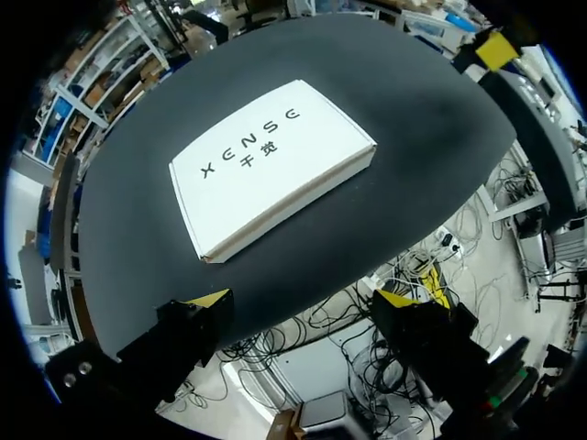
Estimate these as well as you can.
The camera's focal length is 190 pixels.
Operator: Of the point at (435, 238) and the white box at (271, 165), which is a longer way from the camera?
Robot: The point at (435, 238).
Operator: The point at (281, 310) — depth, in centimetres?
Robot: Approx. 18.6 cm.
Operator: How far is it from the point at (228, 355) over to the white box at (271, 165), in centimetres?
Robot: Approx. 106.3 cm.
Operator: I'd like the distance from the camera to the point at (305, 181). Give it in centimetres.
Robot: Approx. 16.3 cm.
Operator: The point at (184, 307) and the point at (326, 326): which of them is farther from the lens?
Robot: The point at (326, 326).
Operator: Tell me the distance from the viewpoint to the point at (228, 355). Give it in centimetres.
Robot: Approx. 82.4 cm.
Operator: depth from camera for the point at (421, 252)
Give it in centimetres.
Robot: Approx. 82.4 cm.
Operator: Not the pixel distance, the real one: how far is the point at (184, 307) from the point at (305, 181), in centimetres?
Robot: Approx. 13.2 cm.
